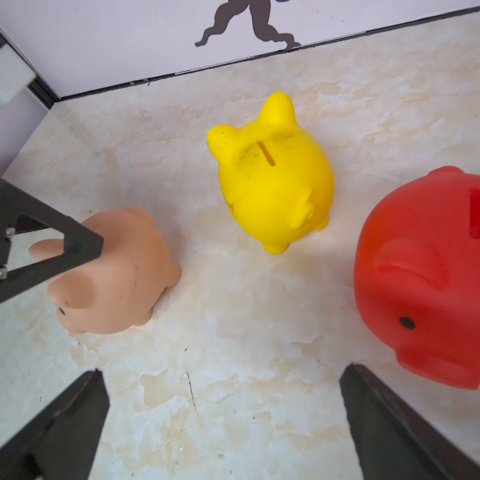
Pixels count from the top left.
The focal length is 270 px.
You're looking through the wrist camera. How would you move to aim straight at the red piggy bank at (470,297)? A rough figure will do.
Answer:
5 inches right / 0 inches up
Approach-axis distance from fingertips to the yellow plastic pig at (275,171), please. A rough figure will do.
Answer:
6 inches
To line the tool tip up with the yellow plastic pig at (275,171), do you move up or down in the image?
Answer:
up
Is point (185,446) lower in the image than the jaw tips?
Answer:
yes
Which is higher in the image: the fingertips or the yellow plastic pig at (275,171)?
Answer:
the yellow plastic pig at (275,171)
